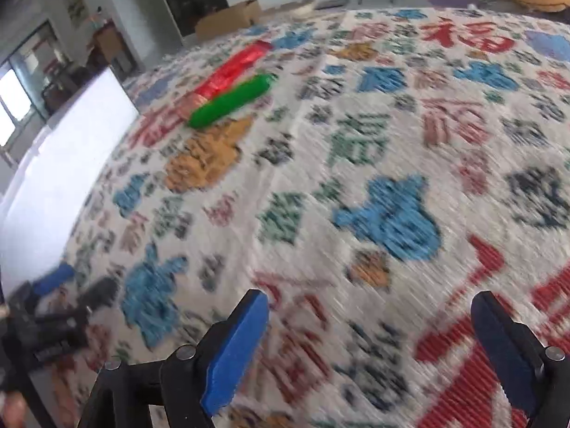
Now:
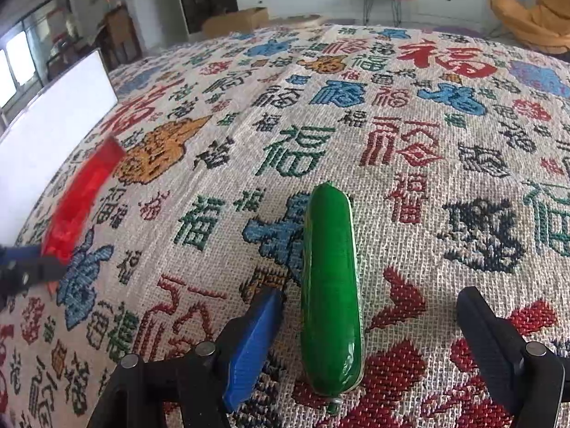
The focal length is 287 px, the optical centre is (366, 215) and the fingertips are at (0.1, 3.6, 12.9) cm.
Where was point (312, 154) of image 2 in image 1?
[376, 140]
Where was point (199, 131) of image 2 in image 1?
[249, 130]
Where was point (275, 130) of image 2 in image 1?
[331, 121]
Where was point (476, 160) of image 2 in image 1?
[519, 133]
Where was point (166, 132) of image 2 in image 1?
[210, 136]
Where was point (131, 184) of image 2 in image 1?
[187, 192]
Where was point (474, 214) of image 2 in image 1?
[528, 181]
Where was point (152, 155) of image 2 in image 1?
[202, 160]
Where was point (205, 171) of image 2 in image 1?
[272, 168]
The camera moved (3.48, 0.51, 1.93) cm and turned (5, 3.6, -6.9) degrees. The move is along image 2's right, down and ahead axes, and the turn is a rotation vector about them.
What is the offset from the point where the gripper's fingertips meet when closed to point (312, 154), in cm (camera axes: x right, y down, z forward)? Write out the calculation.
In image 1: (376, 140)
Lens distortion: small
With the camera's turn undone = (376, 140) rotated by (-5, -3.6, 6.9) degrees = (365, 167)
Parallax in x = 365 - 312 = 53 px
Pixels from centre = 365 - 366 = -1 px
Depth = (focal length × move right - pixels from centre × move ahead) / parallax = (287 × 3.48 - (-1) × 1.93) / 53 = (998.76 - (-1.93)) / 53 = 1000.69 / 53 = 18.9 cm
Right of the camera ≈ -3.7 cm
Down from the camera ≈ -4.2 cm
Offset = (right, down, depth) - fingertips = (-3.7, -4.2, 18.9) - (0.1, 3.6, 12.9) = (-3.8, -7.8, 6.0) cm
Between the fingers? no
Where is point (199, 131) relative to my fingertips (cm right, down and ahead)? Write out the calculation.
In image 1: (249, 130)
Lens distortion: too large to triangulate
Depth by eye ≈ 20.9 cm
Right of the camera ≈ -14.3 cm
Down from the camera ≈ -7.3 cm
Offset = (right, down, depth) - fingertips = (-14.3, -7.3, 20.9) - (0.1, 3.6, 12.9) = (-14.4, -10.9, 8.0) cm
Between the fingers? no
